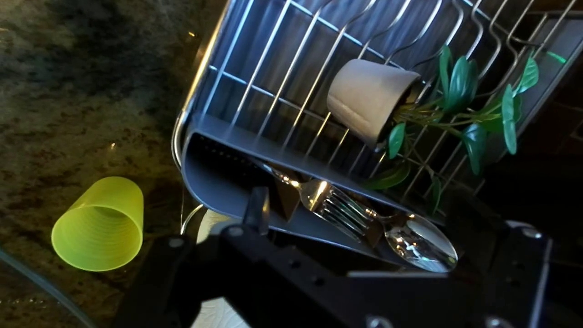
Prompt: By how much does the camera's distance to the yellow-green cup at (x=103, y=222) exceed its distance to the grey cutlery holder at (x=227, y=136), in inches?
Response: about 4 inches

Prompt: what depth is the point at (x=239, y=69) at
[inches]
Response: about 13 inches

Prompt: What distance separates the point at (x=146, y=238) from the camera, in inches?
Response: about 17 inches

